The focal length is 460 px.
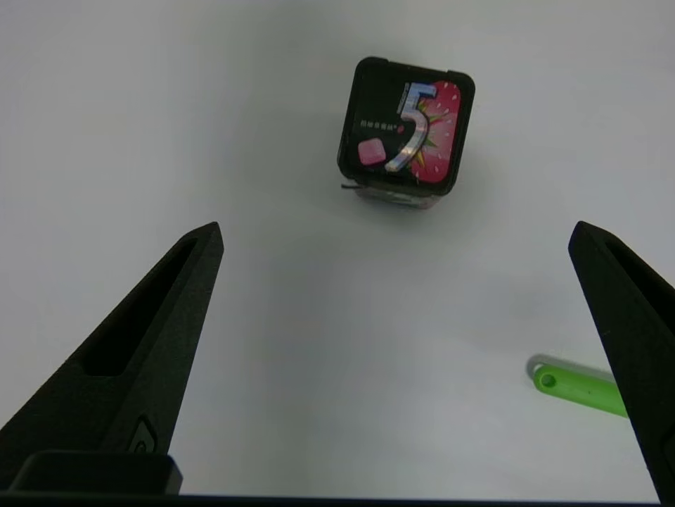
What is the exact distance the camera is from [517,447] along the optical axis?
0.23m

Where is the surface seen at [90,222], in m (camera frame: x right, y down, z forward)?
(-0.136, -0.017, 0.256)

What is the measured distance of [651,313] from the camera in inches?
3.20

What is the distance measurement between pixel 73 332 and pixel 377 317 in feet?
0.56

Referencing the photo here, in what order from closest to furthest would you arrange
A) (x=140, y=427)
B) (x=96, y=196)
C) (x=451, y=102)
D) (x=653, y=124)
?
(x=140, y=427) → (x=451, y=102) → (x=653, y=124) → (x=96, y=196)

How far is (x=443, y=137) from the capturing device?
0.15 metres

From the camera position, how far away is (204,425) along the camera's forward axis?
0.25 m

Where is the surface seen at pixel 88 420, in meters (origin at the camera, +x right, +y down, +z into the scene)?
(-0.035, 0.024, 0.066)

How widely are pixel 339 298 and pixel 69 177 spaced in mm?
164

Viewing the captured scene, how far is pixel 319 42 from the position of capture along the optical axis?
0.782 ft

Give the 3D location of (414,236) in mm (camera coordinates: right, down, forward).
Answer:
(40, -8, 235)

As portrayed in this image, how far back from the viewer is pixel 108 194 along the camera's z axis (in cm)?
25.4

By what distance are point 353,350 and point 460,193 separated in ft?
0.32

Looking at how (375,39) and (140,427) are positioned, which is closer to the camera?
(140,427)

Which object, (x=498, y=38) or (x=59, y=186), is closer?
(x=498, y=38)

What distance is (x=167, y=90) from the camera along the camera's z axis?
9.80 inches

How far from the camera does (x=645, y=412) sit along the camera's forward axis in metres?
0.08

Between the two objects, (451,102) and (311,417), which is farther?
(311,417)

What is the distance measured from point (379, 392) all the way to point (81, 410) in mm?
188

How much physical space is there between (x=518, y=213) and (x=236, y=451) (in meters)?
0.20

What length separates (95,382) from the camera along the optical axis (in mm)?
72

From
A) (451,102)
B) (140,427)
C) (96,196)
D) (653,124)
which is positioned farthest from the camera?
(96,196)

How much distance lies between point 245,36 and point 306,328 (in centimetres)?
15.8
